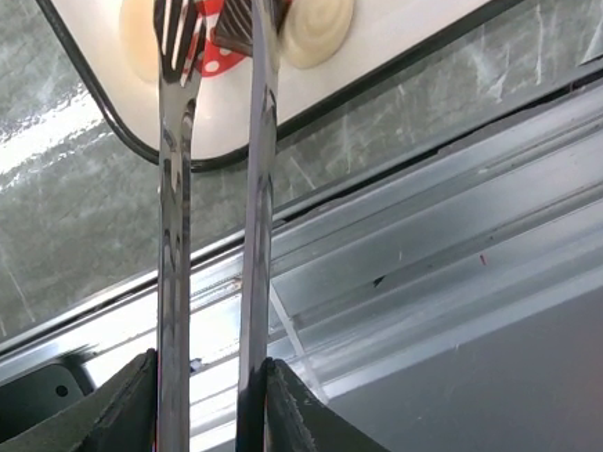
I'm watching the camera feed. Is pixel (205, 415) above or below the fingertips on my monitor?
Below
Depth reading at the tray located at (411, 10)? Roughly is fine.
0.23 metres
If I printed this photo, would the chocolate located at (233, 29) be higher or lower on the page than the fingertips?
Higher
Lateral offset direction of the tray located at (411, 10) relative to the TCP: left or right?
Right
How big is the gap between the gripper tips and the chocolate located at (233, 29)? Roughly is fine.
0.16 metres
